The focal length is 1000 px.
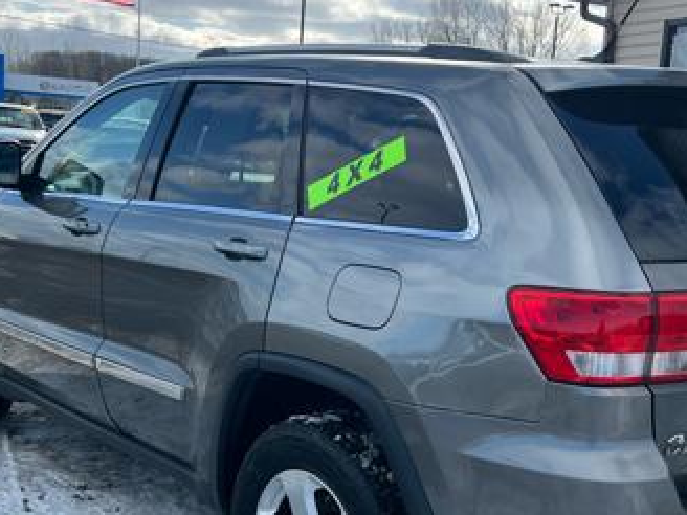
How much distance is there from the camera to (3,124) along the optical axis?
22777 millimetres

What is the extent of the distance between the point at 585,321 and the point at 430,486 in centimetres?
59

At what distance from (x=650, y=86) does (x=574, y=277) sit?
69cm

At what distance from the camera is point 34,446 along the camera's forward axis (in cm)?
498

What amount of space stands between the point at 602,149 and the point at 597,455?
760 millimetres

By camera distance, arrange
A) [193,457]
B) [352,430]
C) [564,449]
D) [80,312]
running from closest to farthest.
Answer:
[564,449] → [352,430] → [193,457] → [80,312]

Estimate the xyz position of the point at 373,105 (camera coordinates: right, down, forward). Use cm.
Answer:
(9, -44, 293)

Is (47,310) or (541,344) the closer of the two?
(541,344)

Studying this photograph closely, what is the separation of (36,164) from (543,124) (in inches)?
108

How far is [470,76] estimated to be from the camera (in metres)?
2.70

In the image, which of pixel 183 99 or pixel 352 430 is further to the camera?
pixel 183 99

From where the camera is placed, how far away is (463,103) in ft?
8.68

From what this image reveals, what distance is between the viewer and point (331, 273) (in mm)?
2760

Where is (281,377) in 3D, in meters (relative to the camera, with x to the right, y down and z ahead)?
(-0.18, 0.36, 2.97)

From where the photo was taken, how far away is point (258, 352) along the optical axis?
9.67 ft

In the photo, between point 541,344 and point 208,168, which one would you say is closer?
point 541,344

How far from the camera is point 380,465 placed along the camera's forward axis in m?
2.62

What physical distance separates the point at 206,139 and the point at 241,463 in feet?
3.77

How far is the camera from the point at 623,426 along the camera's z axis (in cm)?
220

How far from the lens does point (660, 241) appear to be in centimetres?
231

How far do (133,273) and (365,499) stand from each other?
143cm

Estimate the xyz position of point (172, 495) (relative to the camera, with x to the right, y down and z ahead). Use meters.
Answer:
(-0.75, 1.05, 4.42)

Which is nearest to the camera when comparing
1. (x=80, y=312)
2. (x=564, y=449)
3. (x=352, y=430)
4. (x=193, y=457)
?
(x=564, y=449)
